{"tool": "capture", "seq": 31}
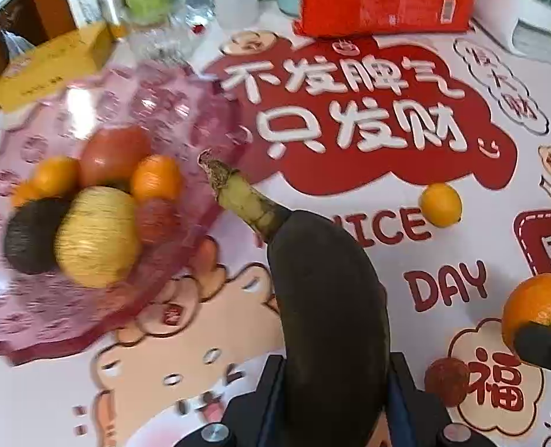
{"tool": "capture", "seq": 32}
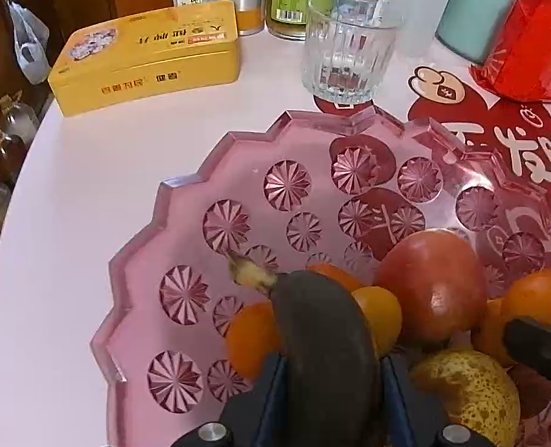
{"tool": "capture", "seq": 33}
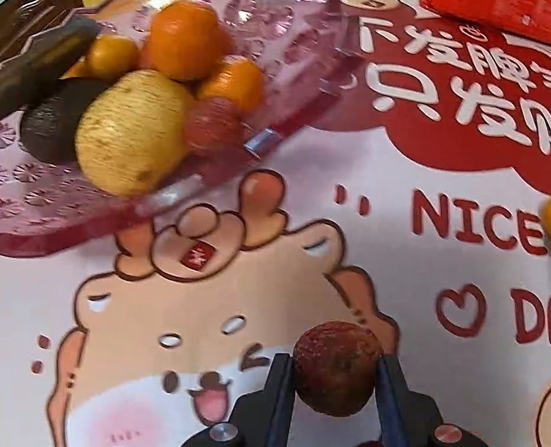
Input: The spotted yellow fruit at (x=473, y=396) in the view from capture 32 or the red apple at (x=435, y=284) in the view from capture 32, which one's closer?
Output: the spotted yellow fruit
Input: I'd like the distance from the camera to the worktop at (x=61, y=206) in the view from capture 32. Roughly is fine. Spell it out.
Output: ten inches
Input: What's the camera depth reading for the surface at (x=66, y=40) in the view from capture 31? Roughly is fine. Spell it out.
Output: seventeen inches
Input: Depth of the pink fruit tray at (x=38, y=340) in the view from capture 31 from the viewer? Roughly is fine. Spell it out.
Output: seven inches
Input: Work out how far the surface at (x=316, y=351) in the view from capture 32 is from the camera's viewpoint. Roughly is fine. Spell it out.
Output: four inches
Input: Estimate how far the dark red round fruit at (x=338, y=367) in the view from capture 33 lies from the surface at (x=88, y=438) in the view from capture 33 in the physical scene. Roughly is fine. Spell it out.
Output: five inches
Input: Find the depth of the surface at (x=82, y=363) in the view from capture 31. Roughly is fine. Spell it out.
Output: nine inches
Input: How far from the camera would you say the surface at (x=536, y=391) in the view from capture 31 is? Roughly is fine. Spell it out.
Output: seven inches
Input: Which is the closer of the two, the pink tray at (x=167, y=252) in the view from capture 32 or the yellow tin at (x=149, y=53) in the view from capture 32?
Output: the pink tray
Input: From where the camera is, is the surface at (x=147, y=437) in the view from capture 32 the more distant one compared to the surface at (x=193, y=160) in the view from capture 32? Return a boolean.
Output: false
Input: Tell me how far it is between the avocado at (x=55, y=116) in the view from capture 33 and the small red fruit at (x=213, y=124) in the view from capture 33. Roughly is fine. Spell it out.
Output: four inches
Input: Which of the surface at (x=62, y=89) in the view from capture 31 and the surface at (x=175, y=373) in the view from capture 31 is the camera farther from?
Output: the surface at (x=62, y=89) in the view from capture 31
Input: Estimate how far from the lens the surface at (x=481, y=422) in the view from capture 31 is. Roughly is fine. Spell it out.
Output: seven inches
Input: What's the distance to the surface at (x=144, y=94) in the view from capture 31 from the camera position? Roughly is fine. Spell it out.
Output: twelve inches
